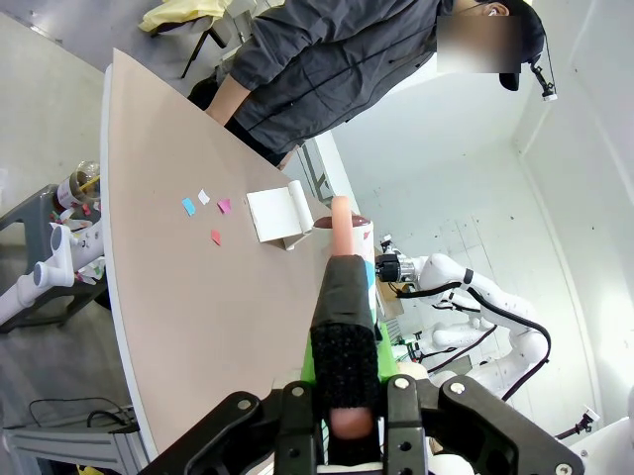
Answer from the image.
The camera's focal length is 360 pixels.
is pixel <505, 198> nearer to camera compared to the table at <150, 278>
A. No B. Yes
A.
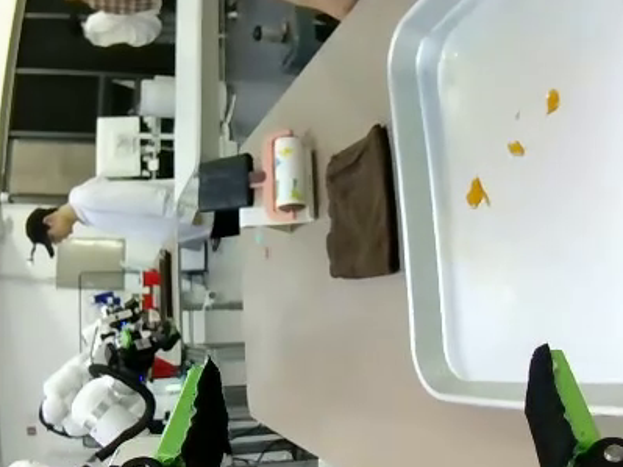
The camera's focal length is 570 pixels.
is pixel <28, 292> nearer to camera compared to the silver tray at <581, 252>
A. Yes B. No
B.
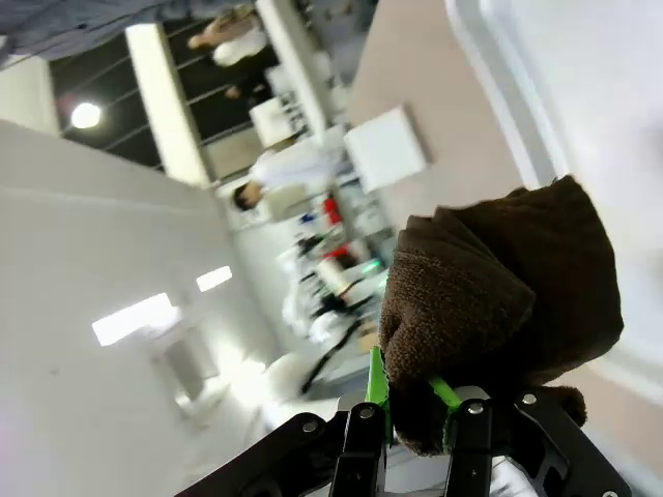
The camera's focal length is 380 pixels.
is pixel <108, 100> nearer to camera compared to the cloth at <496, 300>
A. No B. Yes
A.
